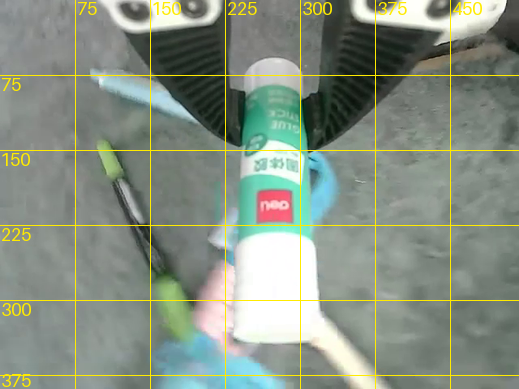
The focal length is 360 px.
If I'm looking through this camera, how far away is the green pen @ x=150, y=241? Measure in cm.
23.0 centimeters
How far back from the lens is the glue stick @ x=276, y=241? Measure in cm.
9.6 centimeters
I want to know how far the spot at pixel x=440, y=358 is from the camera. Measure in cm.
19.7 centimeters
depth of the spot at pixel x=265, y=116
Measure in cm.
11.8 centimeters
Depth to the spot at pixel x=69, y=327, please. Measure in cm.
22.9 centimeters
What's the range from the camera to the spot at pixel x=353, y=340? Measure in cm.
20.4 centimeters
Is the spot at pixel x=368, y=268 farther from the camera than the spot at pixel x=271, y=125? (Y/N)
Y
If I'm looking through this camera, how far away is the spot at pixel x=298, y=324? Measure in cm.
8.7 centimeters
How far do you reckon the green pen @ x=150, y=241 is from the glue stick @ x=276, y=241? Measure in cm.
15.2 centimeters
